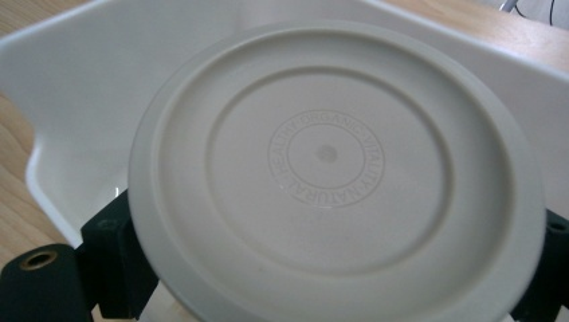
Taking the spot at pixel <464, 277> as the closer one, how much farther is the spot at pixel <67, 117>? 72mm.
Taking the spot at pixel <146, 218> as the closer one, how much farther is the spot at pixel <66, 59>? 57mm.
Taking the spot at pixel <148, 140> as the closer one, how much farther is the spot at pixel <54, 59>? 45mm.
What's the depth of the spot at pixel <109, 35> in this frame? 127mm.
